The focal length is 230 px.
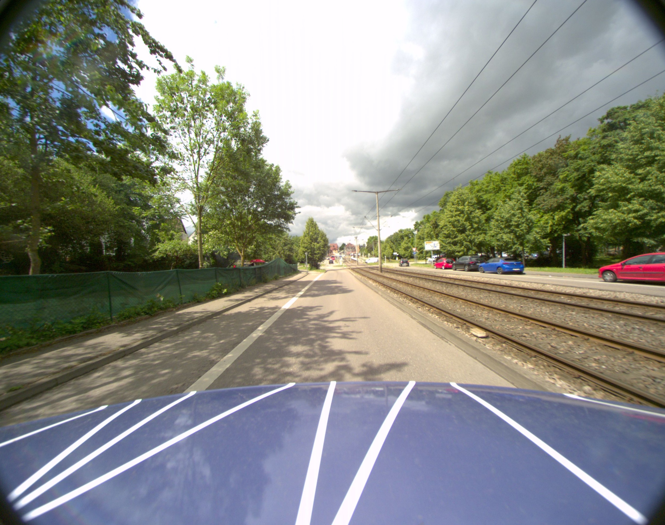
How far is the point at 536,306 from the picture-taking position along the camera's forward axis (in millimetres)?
7758

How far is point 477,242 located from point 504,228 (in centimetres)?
609

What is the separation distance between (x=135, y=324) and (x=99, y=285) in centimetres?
139

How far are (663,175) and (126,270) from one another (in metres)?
39.9

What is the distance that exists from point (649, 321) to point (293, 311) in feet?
31.4

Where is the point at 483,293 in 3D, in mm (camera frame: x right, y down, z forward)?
(6832, 1288, 10652)

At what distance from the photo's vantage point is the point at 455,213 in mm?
30925

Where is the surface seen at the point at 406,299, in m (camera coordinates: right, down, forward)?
(3.19, 1.52, 10.20)

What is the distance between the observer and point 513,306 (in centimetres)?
788

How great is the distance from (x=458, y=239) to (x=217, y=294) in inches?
1143

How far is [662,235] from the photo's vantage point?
12.2m

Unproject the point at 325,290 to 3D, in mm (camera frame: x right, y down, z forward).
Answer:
(-517, 1529, 14183)

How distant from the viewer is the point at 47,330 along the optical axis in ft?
15.4

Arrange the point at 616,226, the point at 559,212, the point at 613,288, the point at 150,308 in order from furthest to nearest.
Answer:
1. the point at 559,212
2. the point at 616,226
3. the point at 613,288
4. the point at 150,308

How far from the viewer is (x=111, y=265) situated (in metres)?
23.6

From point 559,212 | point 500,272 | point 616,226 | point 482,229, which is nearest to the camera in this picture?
point 616,226

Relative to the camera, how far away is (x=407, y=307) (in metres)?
7.86

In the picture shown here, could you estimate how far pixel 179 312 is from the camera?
8045 millimetres

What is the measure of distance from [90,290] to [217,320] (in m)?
3.01

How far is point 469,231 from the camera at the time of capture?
98.2 feet

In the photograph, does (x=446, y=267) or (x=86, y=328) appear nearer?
(x=86, y=328)

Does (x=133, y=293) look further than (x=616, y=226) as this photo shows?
No

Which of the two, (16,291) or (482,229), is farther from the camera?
(482,229)
